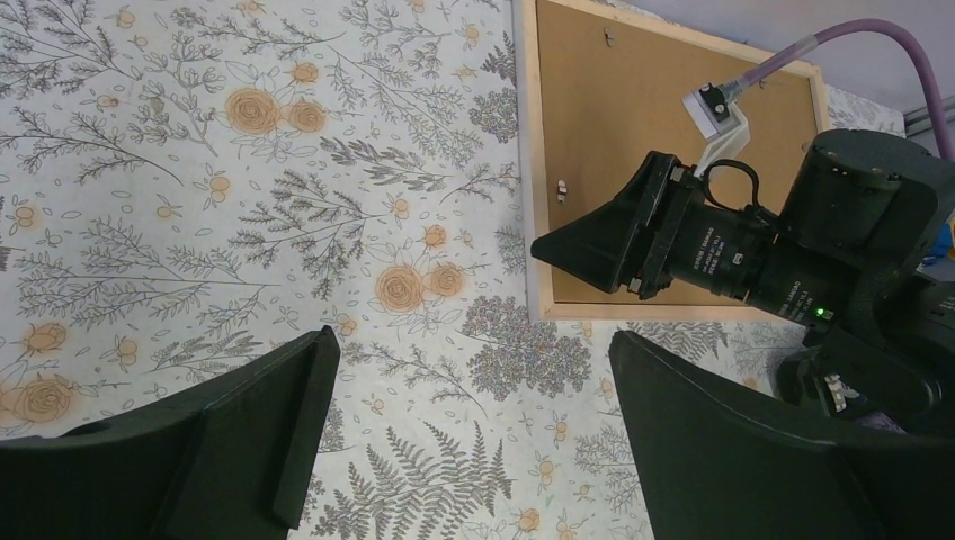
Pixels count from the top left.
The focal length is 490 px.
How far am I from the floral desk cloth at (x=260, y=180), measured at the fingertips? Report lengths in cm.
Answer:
29.4 centimetres.
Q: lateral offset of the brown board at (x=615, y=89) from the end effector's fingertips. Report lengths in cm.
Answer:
Right: 14.4 centimetres.
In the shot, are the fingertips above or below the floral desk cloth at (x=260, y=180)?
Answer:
Below.
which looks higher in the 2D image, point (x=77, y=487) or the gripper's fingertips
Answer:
The gripper's fingertips.
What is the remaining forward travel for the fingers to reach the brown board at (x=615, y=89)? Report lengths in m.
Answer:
0.392 metres.
